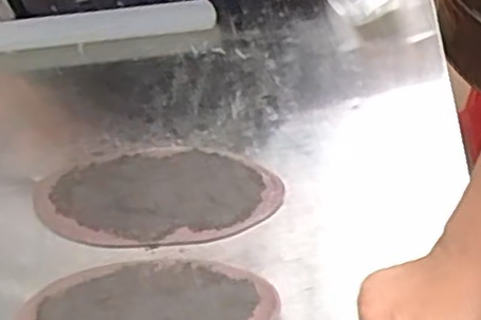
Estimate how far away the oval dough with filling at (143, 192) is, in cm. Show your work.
Edge pixels: (34, 211), (283, 185)
Actual size ≈ 20.4 cm
Apparent size = √((283 − 34)² + (211 − 185)²) = 250 px
Focal length ≈ 730 px
Distance from the camera = focal length × actual size / apparent size = 730 × 20.4 / 250 = 59.6 cm
